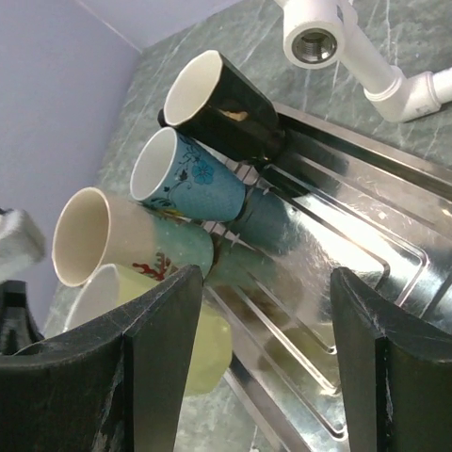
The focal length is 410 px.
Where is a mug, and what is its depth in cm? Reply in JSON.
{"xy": [108, 242], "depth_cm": 34.6}
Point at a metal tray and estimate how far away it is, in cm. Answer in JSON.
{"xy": [358, 207], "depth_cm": 36.4}
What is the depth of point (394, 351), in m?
0.07
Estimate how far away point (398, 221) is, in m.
0.33
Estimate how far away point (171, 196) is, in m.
0.39
